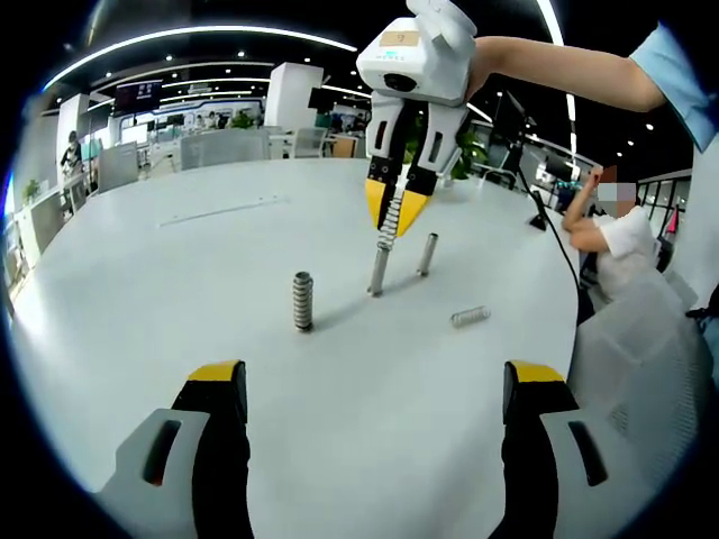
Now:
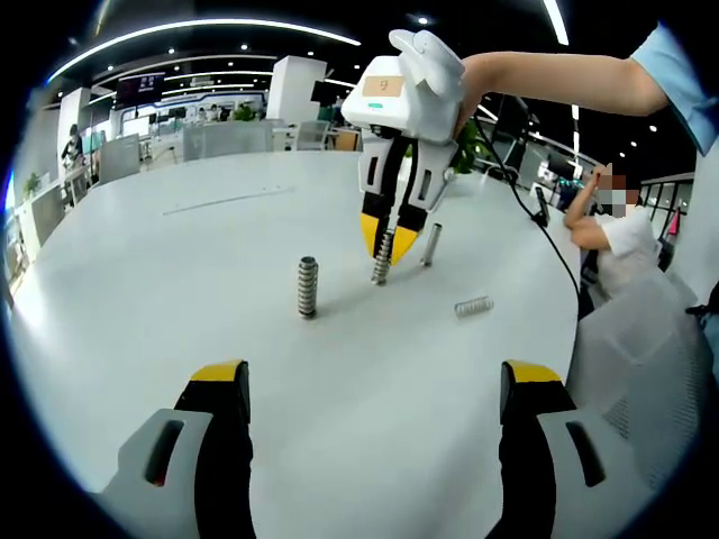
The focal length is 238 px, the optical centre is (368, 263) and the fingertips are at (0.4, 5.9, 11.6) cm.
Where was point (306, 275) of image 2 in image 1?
[300, 290]
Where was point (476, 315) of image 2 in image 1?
[473, 325]
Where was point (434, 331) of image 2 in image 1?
[431, 342]
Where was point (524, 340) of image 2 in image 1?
[521, 346]
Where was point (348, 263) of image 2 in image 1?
[344, 277]
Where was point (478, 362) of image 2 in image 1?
[476, 371]
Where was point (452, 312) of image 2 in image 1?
[449, 322]
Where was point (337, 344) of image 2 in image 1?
[334, 356]
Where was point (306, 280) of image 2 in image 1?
[301, 294]
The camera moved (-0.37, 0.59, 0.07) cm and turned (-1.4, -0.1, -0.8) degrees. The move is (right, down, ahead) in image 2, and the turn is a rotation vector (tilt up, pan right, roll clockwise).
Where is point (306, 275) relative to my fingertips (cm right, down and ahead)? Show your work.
Same point in image 1: (300, 290)
Lens distortion: small
With the camera's turn undone = (300, 290) rotated by (1.4, 0.1, 0.8) degrees = (300, 283)
Shift in y = 283 − 275 = 8 px, too small to triangulate
Depth by eye ≈ 17.5 cm
Right of the camera ≈ -4.7 cm
Down from the camera ≈ 1.0 cm
From the fingertips = (right, down, depth) − fingertips = (-4.7, 1.0, 17.5) − (0.4, 5.9, 11.6) = (-5.1, -4.9, 5.9) cm
Between the fingers? no
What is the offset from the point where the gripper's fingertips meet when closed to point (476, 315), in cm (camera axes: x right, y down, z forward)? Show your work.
Same point in image 1: (473, 325)
Lens distortion: small
With the camera's turn undone = (473, 325) rotated by (1.4, 0.1, 0.8) degrees = (472, 320)
Shift in y = 320 − 315 = 5 px, too small to triangulate
Depth by eye ≈ 23.5 cm
Right of the camera ≈ 11.7 cm
Down from the camera ≈ 5.7 cm
From the fingertips = (right, down, depth) − fingertips = (11.7, 5.7, 23.5) − (0.4, 5.9, 11.6) = (11.3, -0.2, 11.9) cm
Between the fingers? no
